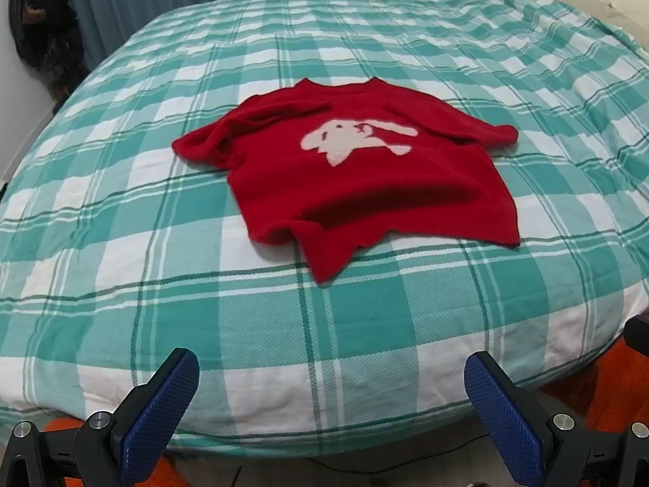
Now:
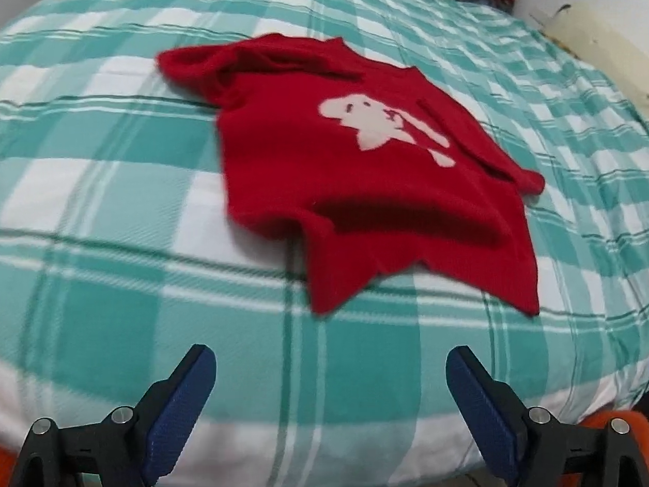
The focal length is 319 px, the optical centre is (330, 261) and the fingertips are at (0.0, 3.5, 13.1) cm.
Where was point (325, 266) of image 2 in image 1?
[319, 253]
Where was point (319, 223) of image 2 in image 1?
[307, 227]
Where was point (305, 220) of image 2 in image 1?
[295, 228]
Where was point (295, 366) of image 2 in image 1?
[311, 322]
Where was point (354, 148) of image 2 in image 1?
[327, 166]
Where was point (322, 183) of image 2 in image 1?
[305, 199]
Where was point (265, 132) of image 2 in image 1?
[262, 177]
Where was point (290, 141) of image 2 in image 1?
[281, 177]
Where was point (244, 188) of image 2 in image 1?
[256, 219]
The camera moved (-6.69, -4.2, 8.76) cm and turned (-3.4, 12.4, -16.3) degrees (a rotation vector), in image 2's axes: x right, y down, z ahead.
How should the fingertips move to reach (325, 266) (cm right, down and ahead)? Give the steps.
In image 1: (319, 253)
Lens distortion: small
Without the rotation = (319, 253) rotated by (3.4, -12.4, 16.3) degrees = (255, 221)
Shift in x = 255 - 325 = -70 px
Pixels from centre = 255 - 330 = -75 px
Depth = (focal length * move right - pixels from centre * move ahead) / shift = (319 * (-6.69) - (-75) * 8.76) / (-70) = (-2134.11 - (-657)) / (-70) = -1477.11 / (-70) = 21.1 cm
Right of the camera = (x - centre x) * depth / focal length = (325 - 330) * 21.1 / 319 = -0.3 cm
Down from the camera = (y - centre y) * depth / focal length = (266 - 261) * 21.1 / 319 = 0.3 cm
Offset = (right, down, depth) - fingertips = (-0.3, 0.3, 21.1) - (0.0, 3.5, 13.1) = (-0.3, -3.2, 8.0) cm
Would the fingertips close on that exact spot? no
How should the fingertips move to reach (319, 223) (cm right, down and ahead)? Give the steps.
In image 1: (307, 227)
Lens distortion: small
Without the rotation = (307, 227) rotated by (3.4, -12.4, 16.3) degrees = (250, 191)
Shift in x = 250 - 319 = -69 px
Pixels from centre = 250 - 330 = -80 px
Depth = (focal length * move right - pixels from centre * move ahead) / shift = (319 * (-6.69) - (-80) * 8.76) / (-69) = (-2134.11 - (-700.8)) / (-69) = -1433.31 / (-69) = 20.8 cm
Right of the camera = (x - centre x) * depth / focal length = (319 - 330) * 20.8 / 319 = -0.7 cm
Down from the camera = (y - centre y) * depth / focal length = (223 - 261) * 20.8 / 319 = -2.5 cm
Offset = (right, down, depth) - fingertips = (-0.7, -2.5, 20.8) - (0.0, 3.5, 13.1) = (-0.7, -6.0, 7.7) cm
Would the fingertips close on that exact spot? no
